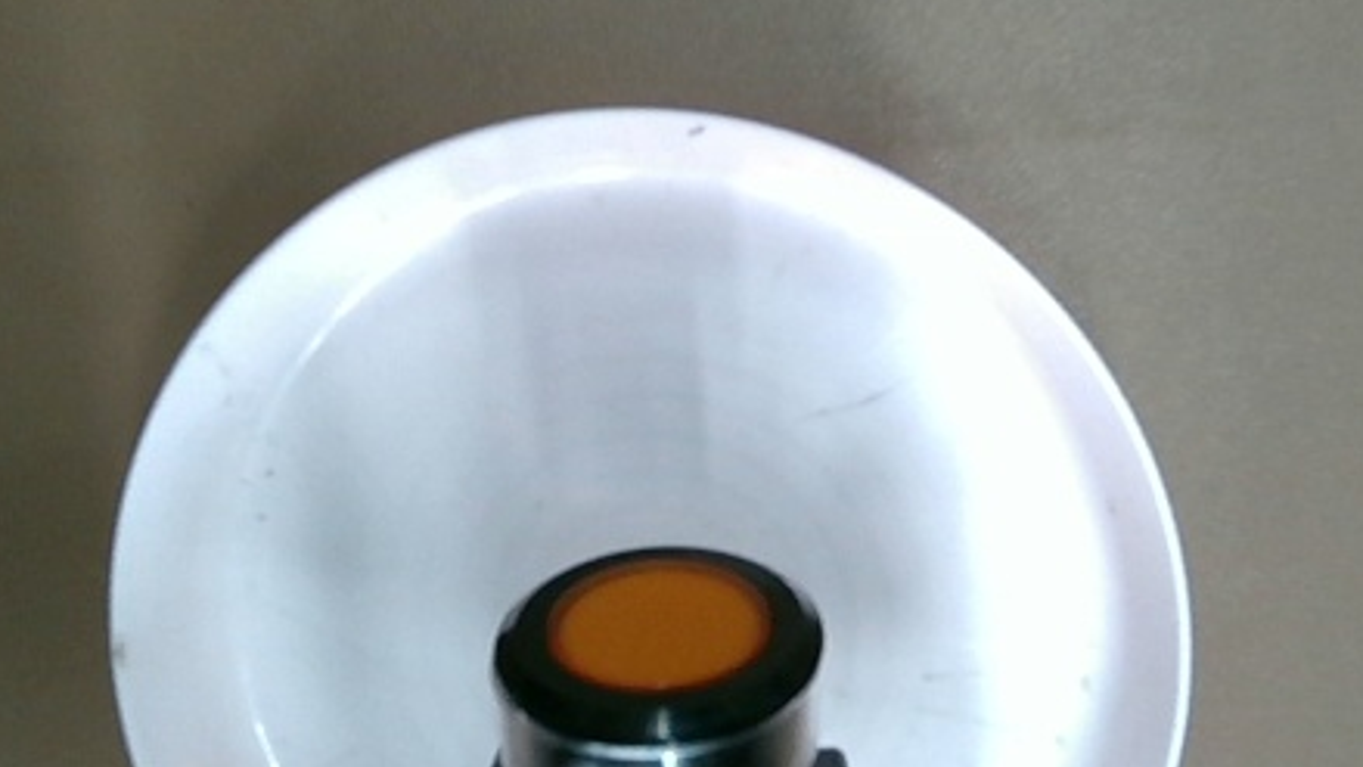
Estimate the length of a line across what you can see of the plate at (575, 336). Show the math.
Actual span ≈ 18.0 cm
Edge pixels: (119, 524), (1172, 524)
Span in the image = 1172 - 119 = 1053 px
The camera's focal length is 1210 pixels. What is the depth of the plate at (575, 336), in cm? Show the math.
Depth = focal length · actual span / span in the image = 1210 · 18.0 / 1053 = 20.7 cm
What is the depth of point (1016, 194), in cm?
20.9
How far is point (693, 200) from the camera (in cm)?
20.6
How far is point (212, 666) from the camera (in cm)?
22.1
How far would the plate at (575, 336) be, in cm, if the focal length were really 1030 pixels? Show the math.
Depth = focal length · actual span / span in the image = 1030 · 18.0 / 1053 = 17.6 cm
